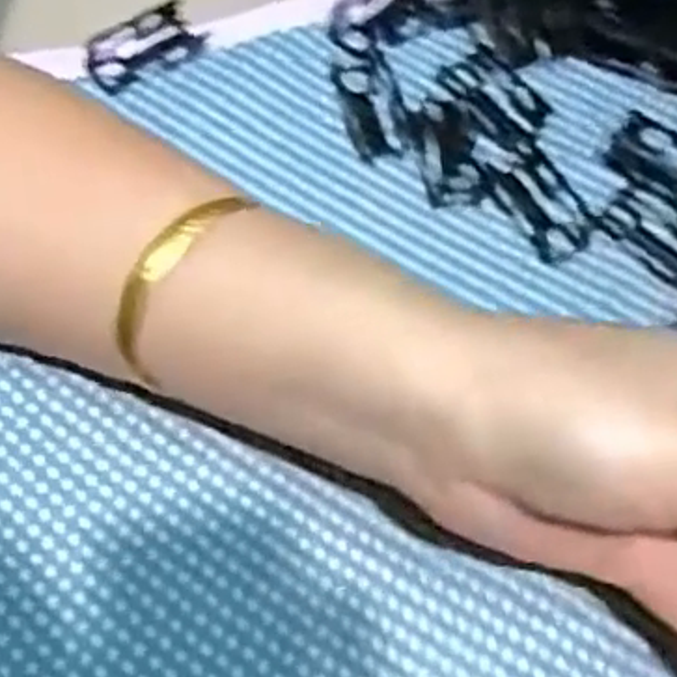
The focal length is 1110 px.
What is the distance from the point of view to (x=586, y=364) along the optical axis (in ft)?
0.774

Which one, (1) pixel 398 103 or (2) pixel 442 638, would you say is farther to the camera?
(1) pixel 398 103

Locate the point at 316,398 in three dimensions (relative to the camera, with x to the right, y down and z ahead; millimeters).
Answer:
(-5, 14, 256)

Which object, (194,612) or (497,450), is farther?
(194,612)

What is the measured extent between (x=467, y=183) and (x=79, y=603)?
0.586ft

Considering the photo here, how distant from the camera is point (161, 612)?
0.289 metres

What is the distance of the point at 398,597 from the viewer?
29.9 centimetres

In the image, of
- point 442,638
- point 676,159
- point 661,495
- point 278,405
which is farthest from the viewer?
point 676,159

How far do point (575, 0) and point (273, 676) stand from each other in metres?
0.248

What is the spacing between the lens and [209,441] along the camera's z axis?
0.311 metres

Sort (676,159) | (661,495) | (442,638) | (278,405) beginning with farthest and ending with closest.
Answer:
(676,159) > (442,638) > (278,405) > (661,495)

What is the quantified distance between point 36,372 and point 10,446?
0.024 meters

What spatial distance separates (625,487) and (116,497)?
0.138m

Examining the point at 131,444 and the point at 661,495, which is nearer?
the point at 661,495

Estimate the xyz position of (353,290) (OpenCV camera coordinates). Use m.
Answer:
(0.003, -0.011, 0.254)

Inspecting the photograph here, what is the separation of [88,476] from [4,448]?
25 mm

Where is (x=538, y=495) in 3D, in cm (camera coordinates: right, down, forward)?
(4.2, 3.3, 23.9)

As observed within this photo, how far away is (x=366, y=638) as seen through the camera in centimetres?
29.3

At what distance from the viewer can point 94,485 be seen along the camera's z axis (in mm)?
303

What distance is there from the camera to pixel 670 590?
0.869 ft

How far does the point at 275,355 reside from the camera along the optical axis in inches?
10.11

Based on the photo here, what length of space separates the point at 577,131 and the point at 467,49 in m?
0.048

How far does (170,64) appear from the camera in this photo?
372 mm
